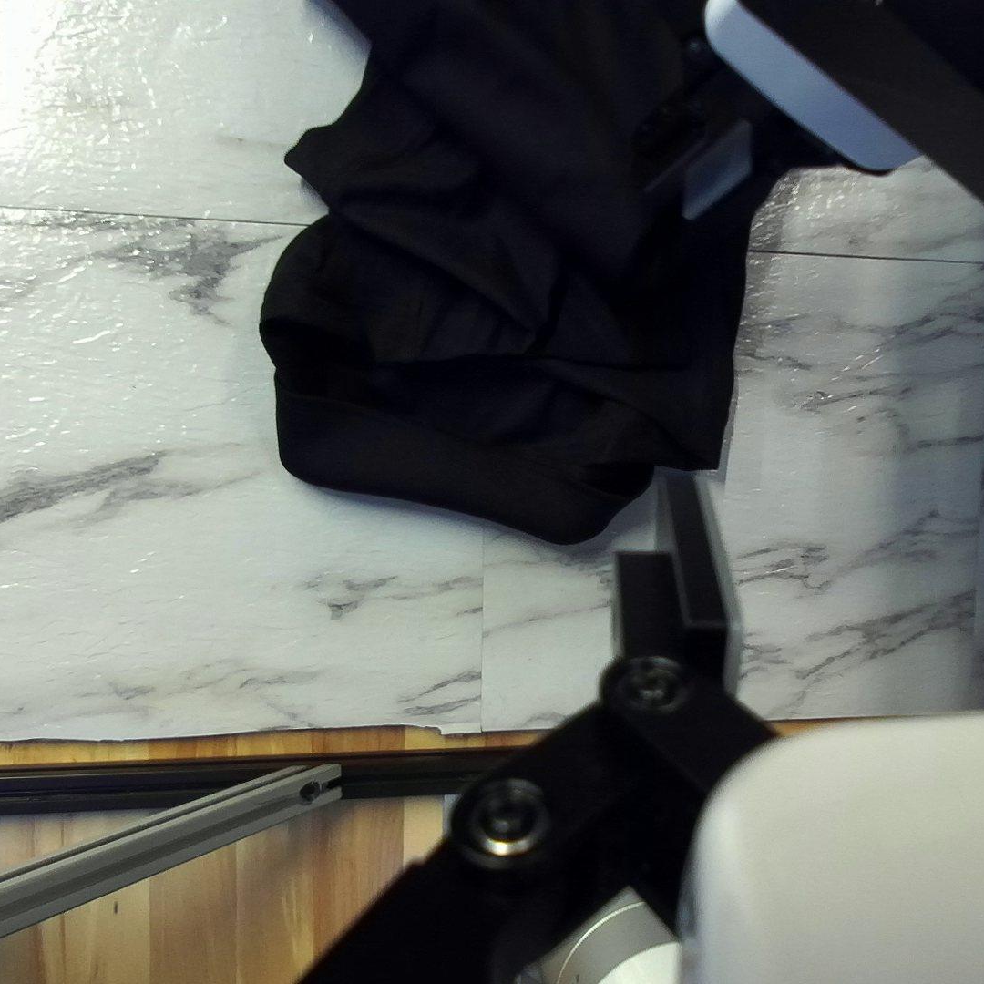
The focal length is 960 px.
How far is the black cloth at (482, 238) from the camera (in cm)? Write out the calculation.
Real size ~ 23.2 cm
Opposite edges: (322, 200), (741, 301)
Size in pixels = sqrt((741 - 322)**2 + (301 - 200)**2) = 431 px
Distance = focal length * real size / size in pixels = 960 * 23.2 / 431 = 51.7 cm
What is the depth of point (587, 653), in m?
0.552
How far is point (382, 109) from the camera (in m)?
0.495
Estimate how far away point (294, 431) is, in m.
0.488
